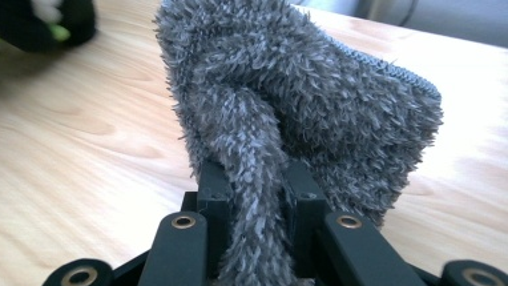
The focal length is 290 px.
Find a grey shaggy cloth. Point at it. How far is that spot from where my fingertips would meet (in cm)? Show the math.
Where the fingertips would meet: pixel (248, 176), depth ≈ 11.2 cm
Grey shaggy cloth: pixel (287, 97), depth ≈ 9.4 cm
Ahead = object depth − fingertip depth = 9.4 − 11.2 = -1.8 cm
Right of the fingertips ≈ 1.1 cm
Down from the fingertips ≈ -2.7 cm
Total distance = √(ahead² + right² + down²) = √((-1.8)² + 1.1² + (-2.7)²) = 3.4 cm
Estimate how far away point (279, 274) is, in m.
0.071
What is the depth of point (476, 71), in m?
0.236
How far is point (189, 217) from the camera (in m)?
0.073
